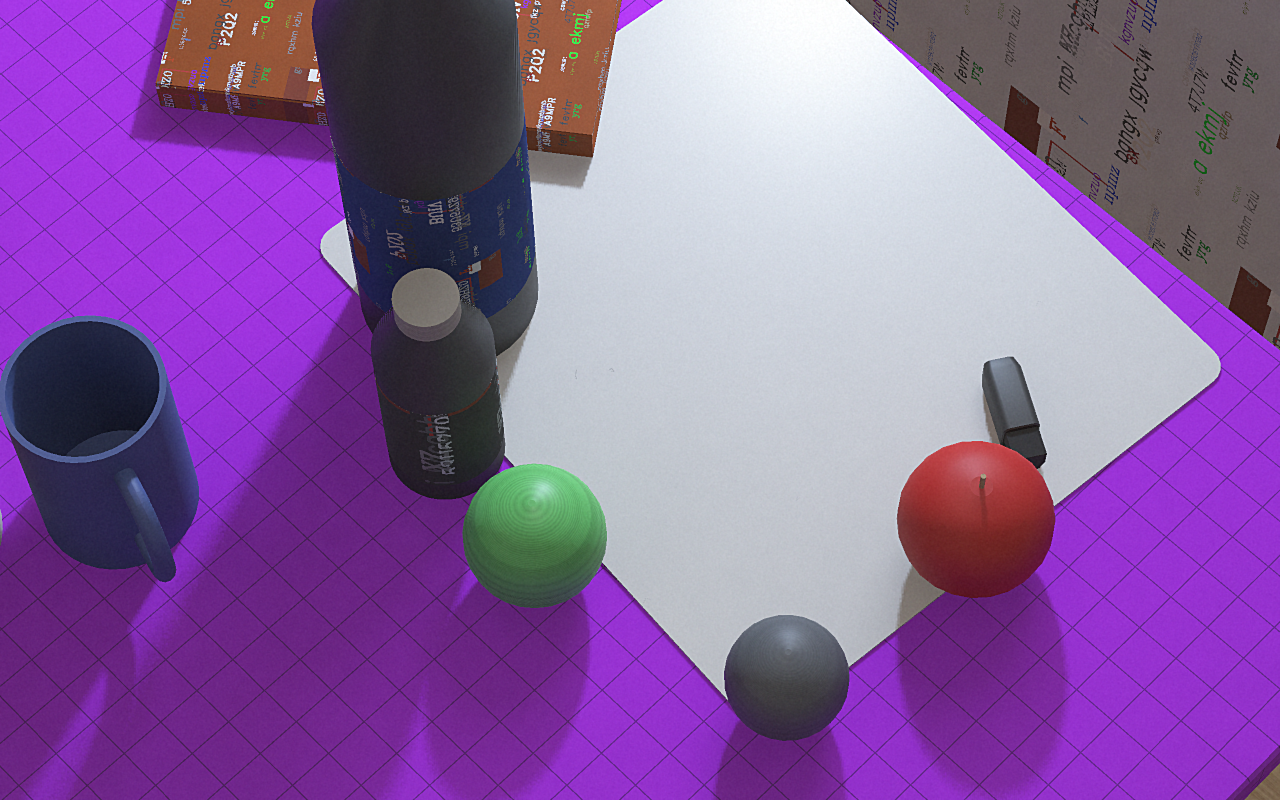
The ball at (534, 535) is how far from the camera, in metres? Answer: 1.45 m
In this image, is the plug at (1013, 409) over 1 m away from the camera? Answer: Yes
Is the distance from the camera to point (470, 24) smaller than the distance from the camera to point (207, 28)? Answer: Yes
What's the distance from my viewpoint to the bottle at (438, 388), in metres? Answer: 1.44 m
